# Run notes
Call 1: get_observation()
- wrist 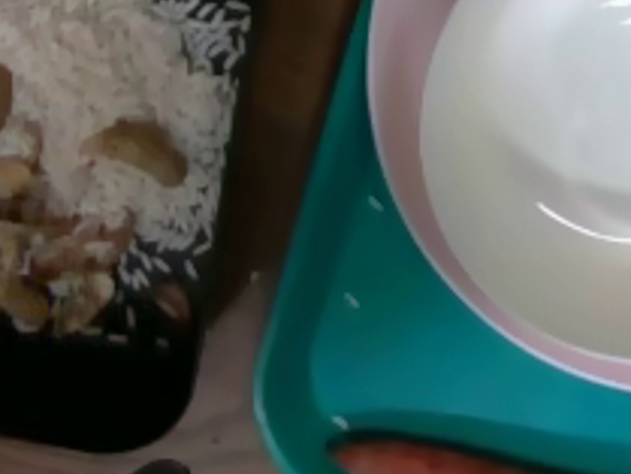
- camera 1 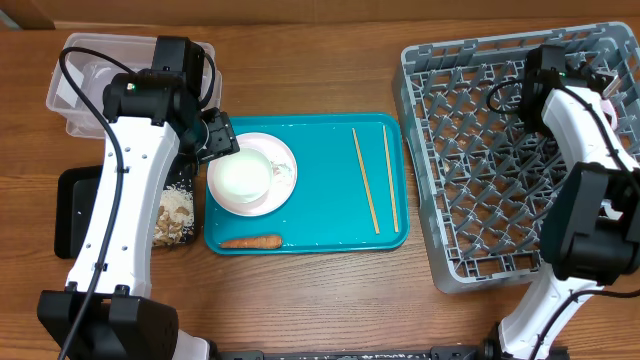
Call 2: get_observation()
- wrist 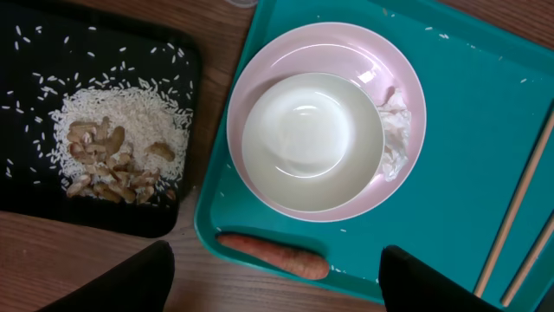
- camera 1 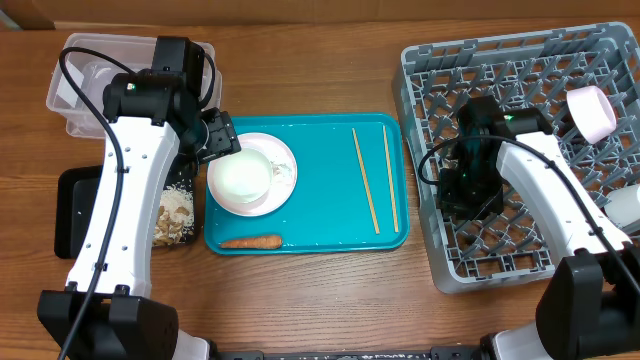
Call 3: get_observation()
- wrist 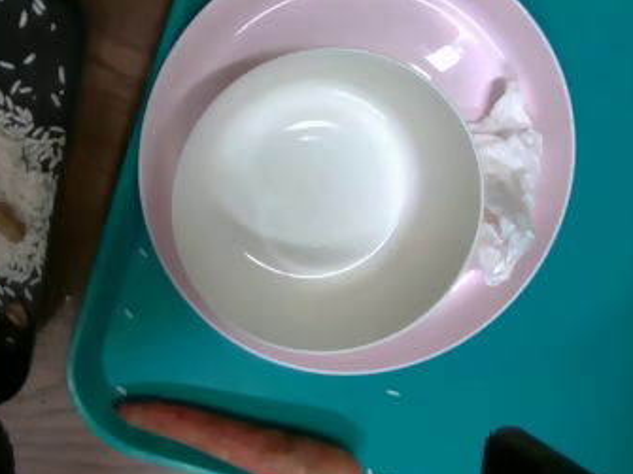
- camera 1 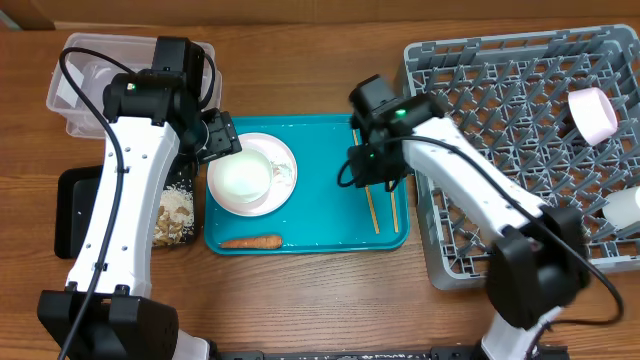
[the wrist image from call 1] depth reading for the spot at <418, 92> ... 0.26 m
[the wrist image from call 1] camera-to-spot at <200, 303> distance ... 0.31 m
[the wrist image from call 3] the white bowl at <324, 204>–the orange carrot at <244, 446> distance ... 0.12 m
